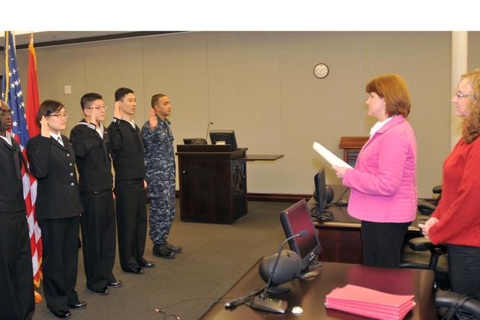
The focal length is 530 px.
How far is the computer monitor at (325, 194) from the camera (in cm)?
367.6
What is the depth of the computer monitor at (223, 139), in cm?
728.9
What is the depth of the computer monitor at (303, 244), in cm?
239.1
